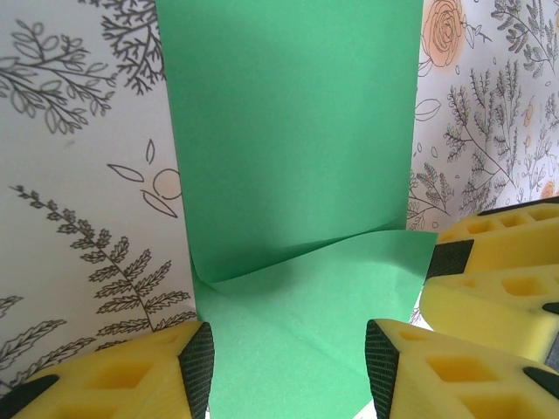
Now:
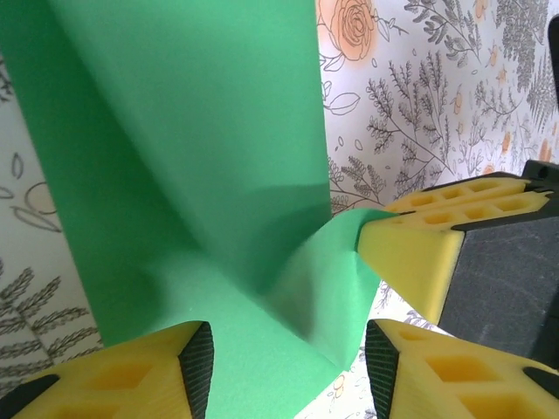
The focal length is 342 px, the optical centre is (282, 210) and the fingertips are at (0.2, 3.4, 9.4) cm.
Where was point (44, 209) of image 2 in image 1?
[166, 195]
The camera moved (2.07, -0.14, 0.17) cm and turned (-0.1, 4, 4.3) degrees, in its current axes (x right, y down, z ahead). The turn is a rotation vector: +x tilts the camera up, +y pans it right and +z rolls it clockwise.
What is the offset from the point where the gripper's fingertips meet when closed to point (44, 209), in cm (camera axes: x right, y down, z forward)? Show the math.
Same point in image 1: (166, 195)
Lens distortion: small
Without the rotation = (166, 195) rotated by (0.1, -4, -4.3) degrees = (138, 204)
Disparity in x = 138 − 44 = 94 px
Pixels from centre = 138 − 282 = -144 px
Depth = (focal length × move right − pixels from centre × move ahead) ÷ disparity = (342 × 2.07 − (-144) × 0.17) ÷ 94 = (707.94 − (-24.48)) ÷ 94 = 732.42 ÷ 94 = 7.8 cm
Right of the camera = (x − centre x) × depth ÷ focal length = (44 − 282) × 7.8 ÷ 342 = -5.4 cm
Down from the camera = (y − centre y) × depth ÷ focal length = (209 − 210) × 7.8 ÷ 342 = 0.0 cm
From the fingertips = (right, down, depth) − fingertips = (-5.4, 0.0, 7.8) − (0.2, 3.4, 9.4) = (-5.6, -3.4, -1.6) cm
Is that point where the fingertips would close? no
